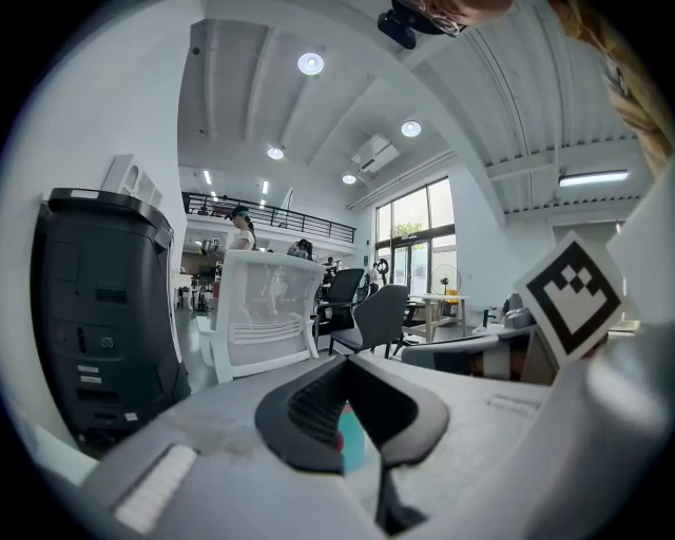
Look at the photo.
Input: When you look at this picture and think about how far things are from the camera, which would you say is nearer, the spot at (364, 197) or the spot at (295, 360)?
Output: The spot at (295, 360).
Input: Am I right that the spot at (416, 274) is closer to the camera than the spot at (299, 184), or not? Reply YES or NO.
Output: YES.
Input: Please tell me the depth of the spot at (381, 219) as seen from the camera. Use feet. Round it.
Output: ~20ft.
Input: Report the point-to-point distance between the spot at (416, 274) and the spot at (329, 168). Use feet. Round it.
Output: ~17ft.
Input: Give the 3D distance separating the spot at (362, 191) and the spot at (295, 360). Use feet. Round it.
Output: ~22ft.
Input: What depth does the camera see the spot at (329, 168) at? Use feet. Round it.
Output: ~18ft.
